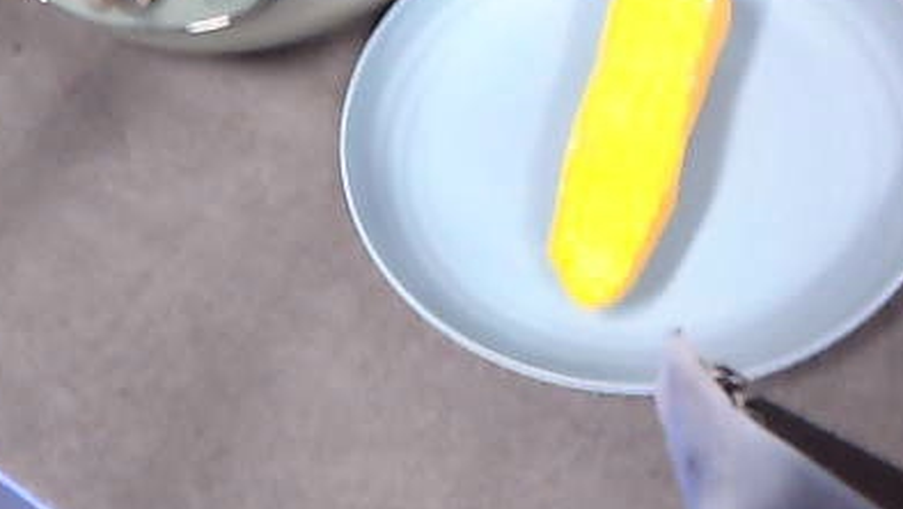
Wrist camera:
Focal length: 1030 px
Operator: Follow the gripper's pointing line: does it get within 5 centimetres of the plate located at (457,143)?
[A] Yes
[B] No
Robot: B
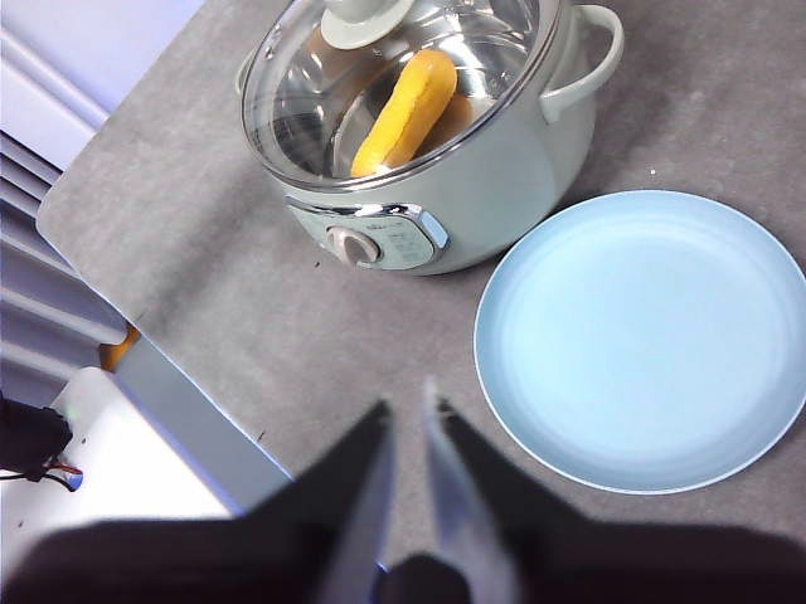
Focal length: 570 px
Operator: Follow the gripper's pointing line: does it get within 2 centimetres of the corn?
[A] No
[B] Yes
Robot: A
